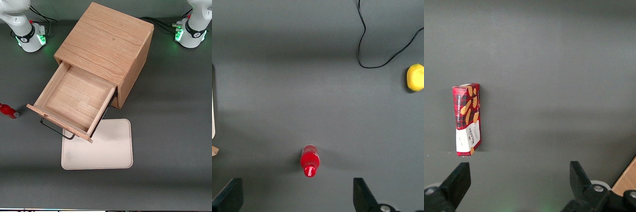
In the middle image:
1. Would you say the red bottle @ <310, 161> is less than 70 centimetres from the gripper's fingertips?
Yes
